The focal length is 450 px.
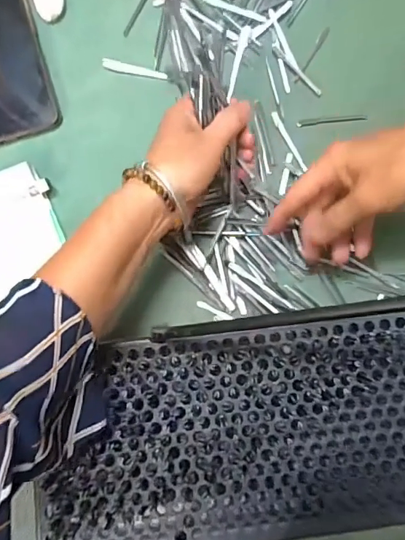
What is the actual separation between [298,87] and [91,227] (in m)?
0.258

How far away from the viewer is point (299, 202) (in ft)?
1.136

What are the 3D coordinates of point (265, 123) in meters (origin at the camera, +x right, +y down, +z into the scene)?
(0.061, -0.142, 0.422)

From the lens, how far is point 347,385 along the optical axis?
33.5cm

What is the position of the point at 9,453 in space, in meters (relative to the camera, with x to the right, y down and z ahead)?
(-0.098, 0.092, 0.248)

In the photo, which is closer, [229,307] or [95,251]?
[95,251]

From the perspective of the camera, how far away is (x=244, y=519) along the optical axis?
13.11 inches

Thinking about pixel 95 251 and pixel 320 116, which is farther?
pixel 320 116

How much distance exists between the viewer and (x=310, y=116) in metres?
0.420

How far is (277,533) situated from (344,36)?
1.419 ft

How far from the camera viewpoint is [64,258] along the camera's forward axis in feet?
0.932

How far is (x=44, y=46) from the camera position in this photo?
0.433m

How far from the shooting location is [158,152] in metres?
0.322

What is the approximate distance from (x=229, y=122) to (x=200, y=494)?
270mm

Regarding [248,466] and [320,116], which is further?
[320,116]

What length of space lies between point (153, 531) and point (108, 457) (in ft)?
0.189

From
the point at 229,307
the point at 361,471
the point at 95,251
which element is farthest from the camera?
the point at 229,307

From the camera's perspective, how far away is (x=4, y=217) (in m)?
0.425

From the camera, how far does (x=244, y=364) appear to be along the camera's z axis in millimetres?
340

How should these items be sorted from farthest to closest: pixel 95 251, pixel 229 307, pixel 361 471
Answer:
pixel 229 307
pixel 361 471
pixel 95 251

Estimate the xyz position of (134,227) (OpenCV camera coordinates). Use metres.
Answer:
(-0.045, -0.029, 0.303)

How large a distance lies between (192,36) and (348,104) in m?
0.167

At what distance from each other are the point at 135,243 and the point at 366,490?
0.236 m
